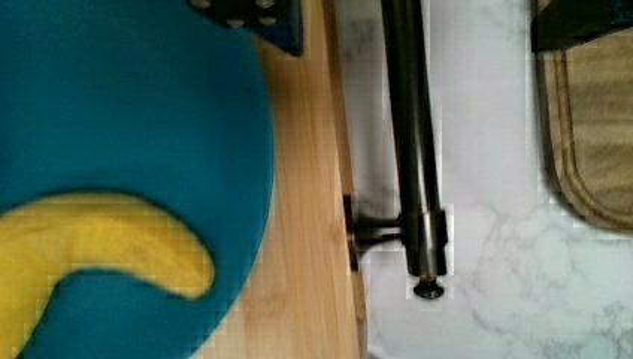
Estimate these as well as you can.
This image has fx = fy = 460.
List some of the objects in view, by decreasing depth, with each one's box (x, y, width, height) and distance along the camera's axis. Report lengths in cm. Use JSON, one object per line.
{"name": "wooden cutting board", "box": [539, 30, 94, 203], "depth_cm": 30.7}
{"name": "blue plate", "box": [0, 0, 273, 359], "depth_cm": 21.3}
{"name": "yellow banana", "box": [0, 193, 215, 165], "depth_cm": 18.6}

